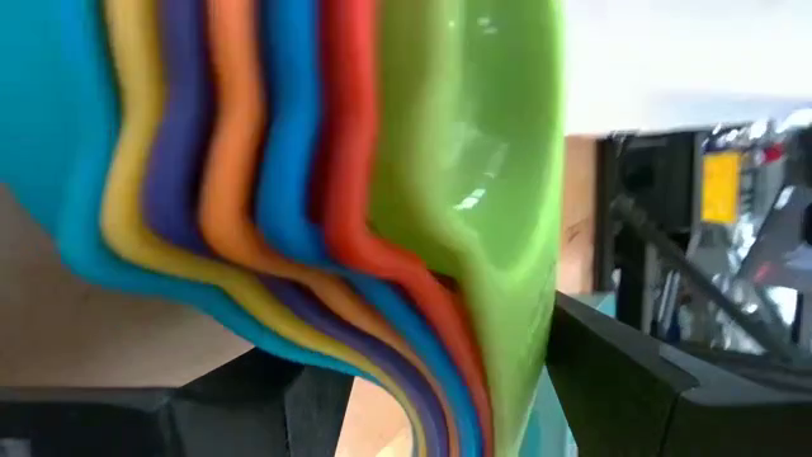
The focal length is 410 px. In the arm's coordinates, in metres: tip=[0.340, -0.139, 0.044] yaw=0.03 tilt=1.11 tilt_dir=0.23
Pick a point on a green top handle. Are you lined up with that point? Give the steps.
Green top handle: at (527, 286)
Going straight down, the gripper lands at: (314, 283)
Error right in the image ≈ -0.025 m, ignoring height (the point only appears right of the landing spot because of the viewpoint)
Error up in the image ≈ 0.015 m
Image right, in the arm's axes = (cos(yaw), sin(yaw)) = (cos(0.03), sin(0.03)) = (1.000, 0.030)
Image up, in the arm's axes = (-sin(yaw), cos(yaw)) = (-0.030, 1.000)
Move = error right · image right + error up · image up = -0.025 · (1.000, 0.030) + 0.015 · (-0.030, 1.000) = (-0.025, 0.014) m
Target = tip + move = (0.340, -0.139) + (-0.025, 0.014) = (0.315, -0.125) m
Length of the move = √((-0.025)² + 0.014²) = 0.029 m
Lined up (within 0.02 m)? 0.029 ≥ 0.02, so no
